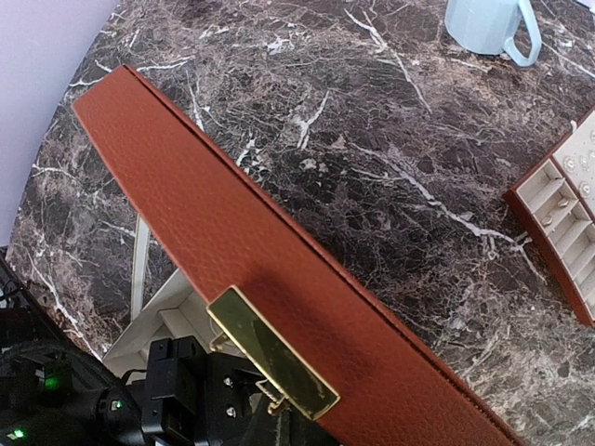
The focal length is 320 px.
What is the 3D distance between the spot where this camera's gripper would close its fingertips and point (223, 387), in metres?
0.10

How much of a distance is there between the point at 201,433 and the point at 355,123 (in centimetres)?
28.6

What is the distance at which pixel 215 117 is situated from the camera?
34.1cm

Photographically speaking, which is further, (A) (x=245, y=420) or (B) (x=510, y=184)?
(B) (x=510, y=184)

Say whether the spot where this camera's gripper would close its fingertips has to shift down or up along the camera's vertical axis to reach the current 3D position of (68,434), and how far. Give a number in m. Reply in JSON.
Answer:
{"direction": "down", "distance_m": 0.073}

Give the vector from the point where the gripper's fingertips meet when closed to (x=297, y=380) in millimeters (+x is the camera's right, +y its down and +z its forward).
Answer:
(2, -10, -15)

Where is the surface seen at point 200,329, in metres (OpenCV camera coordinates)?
(-0.086, 0.103, 0.292)

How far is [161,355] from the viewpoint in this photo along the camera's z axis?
16.7 cm

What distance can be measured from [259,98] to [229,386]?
28.2cm

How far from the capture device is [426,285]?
25.7cm

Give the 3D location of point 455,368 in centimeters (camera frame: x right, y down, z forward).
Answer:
(14.8, 12.9, 23.7)

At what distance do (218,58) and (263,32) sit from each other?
0.212 ft

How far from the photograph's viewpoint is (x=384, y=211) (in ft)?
0.91

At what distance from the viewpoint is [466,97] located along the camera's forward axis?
0.883 ft

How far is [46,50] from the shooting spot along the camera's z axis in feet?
1.36

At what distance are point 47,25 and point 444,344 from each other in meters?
0.77

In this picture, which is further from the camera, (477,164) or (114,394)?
(477,164)

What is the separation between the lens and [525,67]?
0.831 ft

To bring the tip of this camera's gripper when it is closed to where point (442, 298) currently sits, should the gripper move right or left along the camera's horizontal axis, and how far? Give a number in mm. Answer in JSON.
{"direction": "right", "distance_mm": 133}

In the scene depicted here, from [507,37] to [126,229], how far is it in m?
0.48

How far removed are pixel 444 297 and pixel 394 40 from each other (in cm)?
27.2

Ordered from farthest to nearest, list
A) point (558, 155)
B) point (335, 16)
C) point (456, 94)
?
point (335, 16) > point (456, 94) > point (558, 155)

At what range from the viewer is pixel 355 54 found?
12.10 inches

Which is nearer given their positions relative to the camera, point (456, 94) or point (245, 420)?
point (245, 420)

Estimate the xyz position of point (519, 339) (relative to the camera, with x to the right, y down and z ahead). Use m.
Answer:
(0.210, 0.105, 0.224)

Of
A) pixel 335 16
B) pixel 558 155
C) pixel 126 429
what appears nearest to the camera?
pixel 126 429

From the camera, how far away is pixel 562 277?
20.9cm
